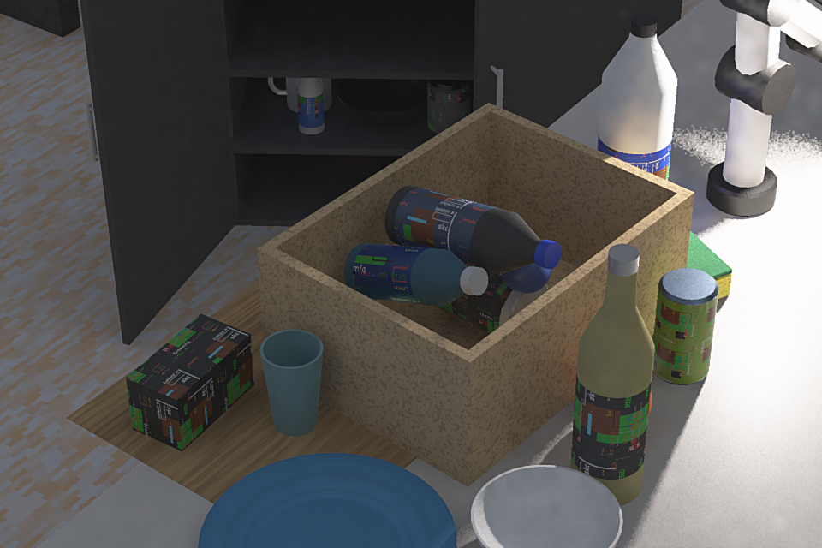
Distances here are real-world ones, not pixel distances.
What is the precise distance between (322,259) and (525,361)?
0.29 metres

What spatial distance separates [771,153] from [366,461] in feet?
2.69

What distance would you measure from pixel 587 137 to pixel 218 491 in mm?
825

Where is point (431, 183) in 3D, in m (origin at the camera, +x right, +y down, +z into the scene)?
(0.025, -0.108, 2.191)

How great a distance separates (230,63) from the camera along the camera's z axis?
3483 millimetres

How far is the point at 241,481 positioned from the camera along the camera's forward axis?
6.318ft

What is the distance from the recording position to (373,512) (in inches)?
75.09

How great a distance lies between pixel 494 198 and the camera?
2.29 meters

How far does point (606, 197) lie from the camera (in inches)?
85.12

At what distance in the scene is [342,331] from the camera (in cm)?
196.5

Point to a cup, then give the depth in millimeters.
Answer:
(293,379), 1950 millimeters

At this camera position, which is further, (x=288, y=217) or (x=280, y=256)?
(x=288, y=217)

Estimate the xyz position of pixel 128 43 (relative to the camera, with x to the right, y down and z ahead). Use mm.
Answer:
(-477, -389, 3100)

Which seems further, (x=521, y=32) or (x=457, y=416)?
(x=521, y=32)

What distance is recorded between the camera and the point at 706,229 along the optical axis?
2323 millimetres

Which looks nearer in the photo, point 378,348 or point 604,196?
point 378,348

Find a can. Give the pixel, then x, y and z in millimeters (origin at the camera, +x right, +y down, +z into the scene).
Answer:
[684,325], at (301, 57, 2022)

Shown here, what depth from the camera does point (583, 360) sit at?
5.998 ft

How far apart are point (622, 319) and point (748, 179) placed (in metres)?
0.60
